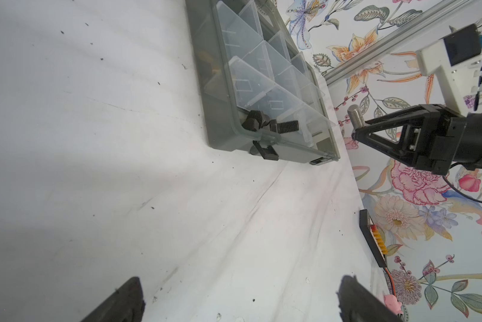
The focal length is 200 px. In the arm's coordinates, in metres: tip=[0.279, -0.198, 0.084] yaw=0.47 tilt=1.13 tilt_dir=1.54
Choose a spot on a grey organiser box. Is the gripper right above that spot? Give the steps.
Grey organiser box: at (261, 95)
Spot straight below the gripper: (162, 287)
Offset right in the picture: about 0.075 m
Offset up in the picture: about 0.197 m
Picture right, in the arm's axes = (cos(yaw), sin(yaw)) = (cos(0.47), sin(0.47)) = (0.892, 0.453)
Picture up, in the arm's axes = (-sin(yaw), cos(yaw)) = (-0.453, 0.892)
Move = offset right * picture right + offset up * picture up = 0.075 * (0.892, 0.453) + 0.197 * (-0.453, 0.892) = (-0.022, 0.210) m
Target = tip + move = (0.279, -0.198) + (-0.022, 0.210) = (0.257, 0.012) m
Distance to move = sqrt((-0.022)^2 + 0.210^2) = 0.211 m
Lined up (within 0.02 m)? 0.211 >= 0.02, so no
